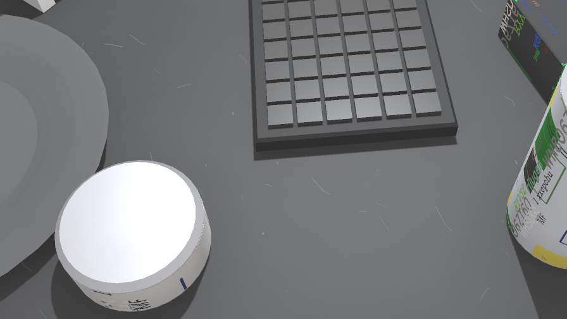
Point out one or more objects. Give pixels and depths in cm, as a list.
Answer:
- can [133,235]: 36.5 cm

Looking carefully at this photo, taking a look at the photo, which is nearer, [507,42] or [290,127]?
[290,127]

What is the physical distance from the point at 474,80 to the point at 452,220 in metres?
0.113

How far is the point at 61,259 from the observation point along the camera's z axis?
1.191ft

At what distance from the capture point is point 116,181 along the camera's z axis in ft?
1.267

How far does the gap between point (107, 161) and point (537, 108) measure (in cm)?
28.7

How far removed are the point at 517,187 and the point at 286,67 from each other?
0.563 feet

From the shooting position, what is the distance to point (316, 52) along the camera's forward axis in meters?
0.461

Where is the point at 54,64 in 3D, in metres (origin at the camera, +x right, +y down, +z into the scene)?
(-0.164, -0.068, 0.473)

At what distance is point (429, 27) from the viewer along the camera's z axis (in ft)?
1.533

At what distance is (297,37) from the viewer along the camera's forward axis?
46.7 centimetres

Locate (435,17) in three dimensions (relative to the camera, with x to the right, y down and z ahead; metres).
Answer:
(0.113, -0.106, 0.492)

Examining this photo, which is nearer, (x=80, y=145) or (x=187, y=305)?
(x=187, y=305)

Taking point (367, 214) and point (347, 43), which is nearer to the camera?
point (367, 214)

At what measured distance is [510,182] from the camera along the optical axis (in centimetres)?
40.9

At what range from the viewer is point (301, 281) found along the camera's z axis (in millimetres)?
382

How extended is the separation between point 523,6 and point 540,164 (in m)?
0.153

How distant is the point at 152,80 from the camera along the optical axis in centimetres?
47.5
